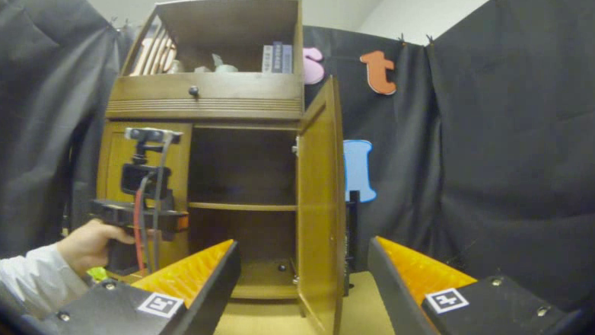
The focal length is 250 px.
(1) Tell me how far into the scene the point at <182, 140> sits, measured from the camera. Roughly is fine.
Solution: approx. 53 cm
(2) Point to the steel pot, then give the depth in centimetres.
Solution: no steel pot visible
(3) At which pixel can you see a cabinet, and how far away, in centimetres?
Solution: <209, 97>, 54 cm
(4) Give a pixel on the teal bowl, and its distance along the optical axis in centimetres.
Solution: not found
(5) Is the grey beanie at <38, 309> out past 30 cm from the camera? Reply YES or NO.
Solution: not found
